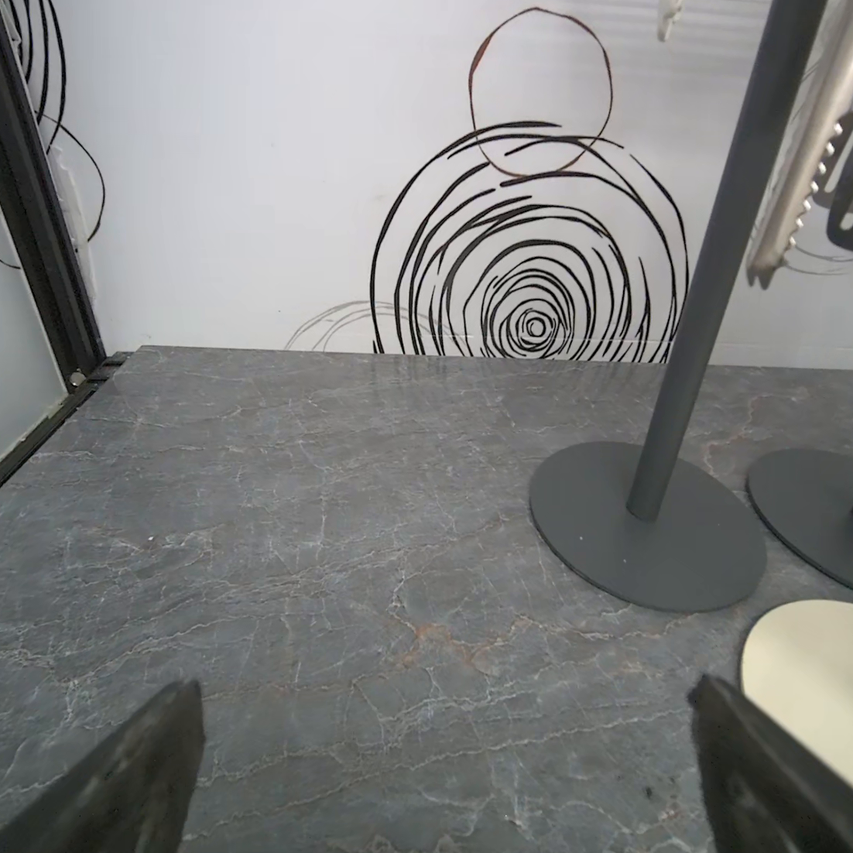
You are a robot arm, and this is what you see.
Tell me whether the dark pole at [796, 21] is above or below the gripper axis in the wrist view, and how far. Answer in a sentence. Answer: In tool coordinates, the vertical delta from the gripper's pointing axis to the dark pole at [796, 21] is 12.1 centimetres up.
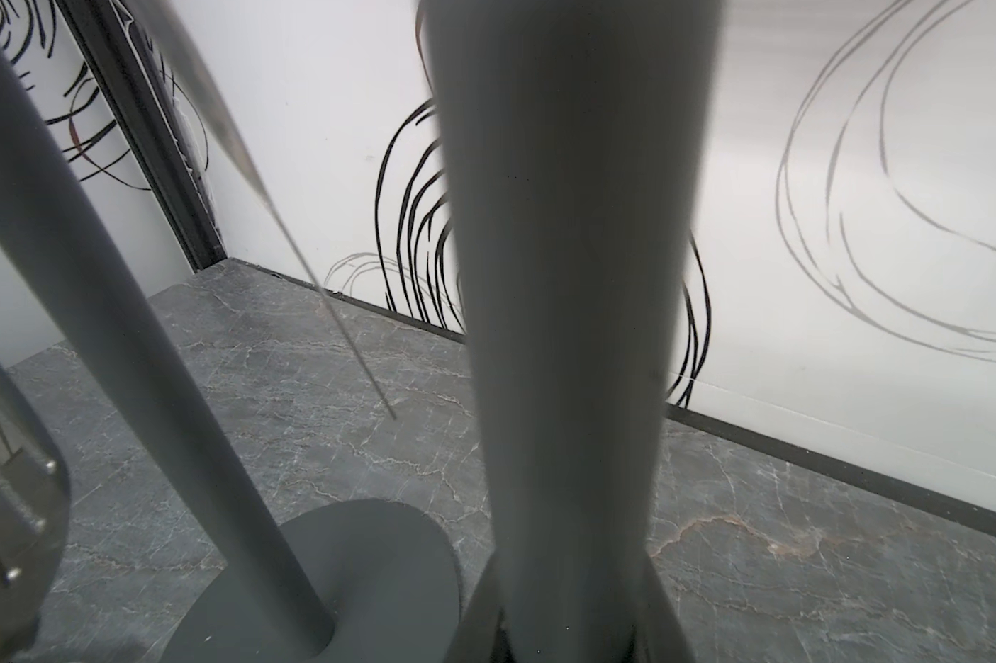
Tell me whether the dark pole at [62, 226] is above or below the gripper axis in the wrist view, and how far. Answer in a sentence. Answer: In tool coordinates, the vertical delta from the gripper's pointing axis to the dark pole at [62, 226] is 5.2 centimetres up.
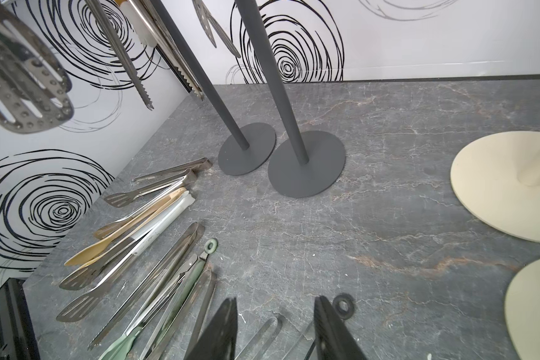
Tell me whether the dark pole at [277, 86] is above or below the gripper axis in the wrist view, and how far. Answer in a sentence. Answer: In tool coordinates, the vertical delta from the gripper's pointing axis to the dark pole at [277, 86] is 7.5 centimetres up.
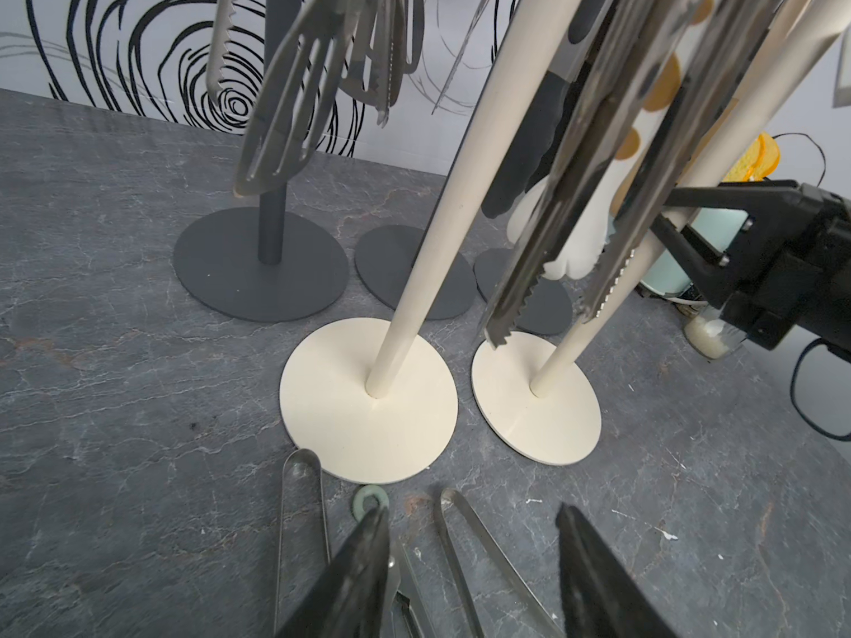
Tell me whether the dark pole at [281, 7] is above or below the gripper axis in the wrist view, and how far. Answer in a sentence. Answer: In tool coordinates, the vertical delta from the gripper's pointing axis to the dark pole at [281, 7] is 13.5 centimetres up.
